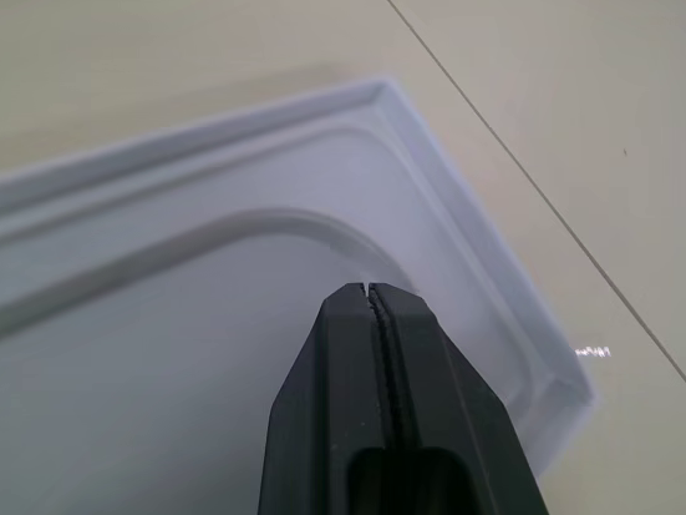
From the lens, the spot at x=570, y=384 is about 133 millimeters away.
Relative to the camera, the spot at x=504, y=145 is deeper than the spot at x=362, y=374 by 104 millimeters.
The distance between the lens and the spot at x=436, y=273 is 128 millimeters.
